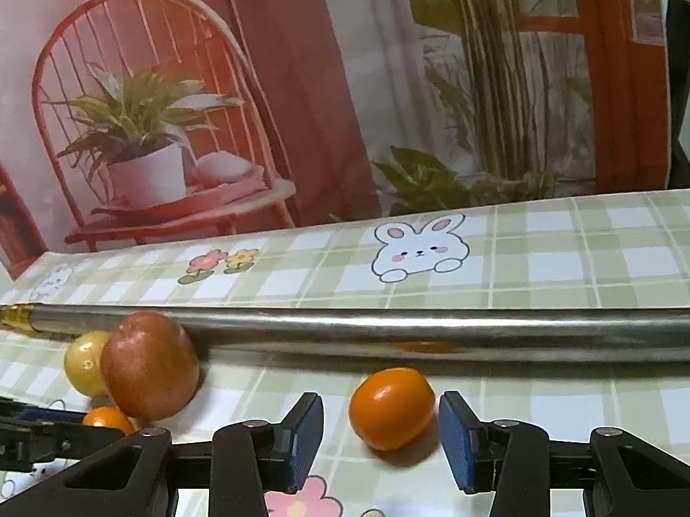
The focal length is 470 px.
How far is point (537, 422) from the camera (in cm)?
20.5
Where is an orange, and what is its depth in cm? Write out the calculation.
Pixel: (392, 404)
Endpoints: (355, 432), (428, 383)
Span in pixels = √((428 − 355)² + (432 − 383)²) = 88 px
Real span ≈ 4.0 cm
Depth = focal length × real span / span in pixels = 470 × 4.0 / 88 = 21.4 cm
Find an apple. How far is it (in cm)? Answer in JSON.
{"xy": [148, 356], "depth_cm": 24.7}
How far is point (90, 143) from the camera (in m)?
0.604
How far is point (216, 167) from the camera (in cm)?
61.6
